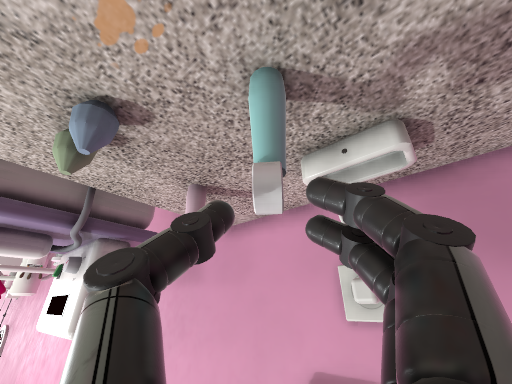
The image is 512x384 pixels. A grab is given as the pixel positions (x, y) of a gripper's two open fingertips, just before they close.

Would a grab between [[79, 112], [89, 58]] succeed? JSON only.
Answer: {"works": false, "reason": "finger_hits_object"}

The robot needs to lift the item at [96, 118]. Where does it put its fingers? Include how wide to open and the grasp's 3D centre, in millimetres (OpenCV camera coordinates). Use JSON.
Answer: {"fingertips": [[60, 114], [123, 130]], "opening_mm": 53, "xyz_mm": [-161, -68, 224]}

